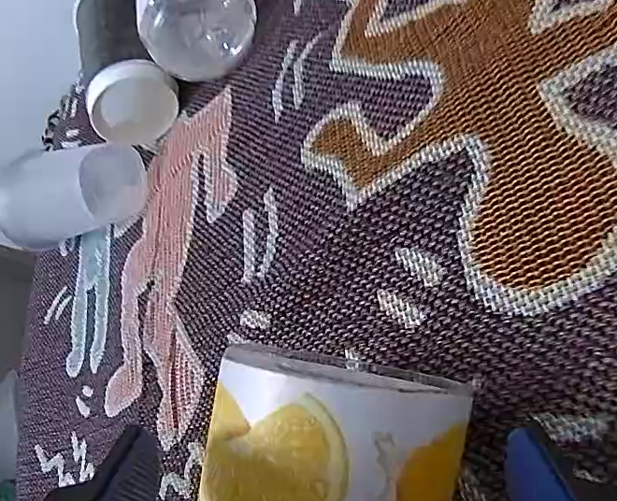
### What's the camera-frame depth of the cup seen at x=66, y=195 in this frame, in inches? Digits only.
15.2

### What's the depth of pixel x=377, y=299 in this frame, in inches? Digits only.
7.5

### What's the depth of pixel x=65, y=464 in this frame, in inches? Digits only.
14.8

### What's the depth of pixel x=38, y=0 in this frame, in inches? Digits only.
67.2

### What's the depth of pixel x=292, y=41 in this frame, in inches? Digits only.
11.3

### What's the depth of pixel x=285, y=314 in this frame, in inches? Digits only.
8.9

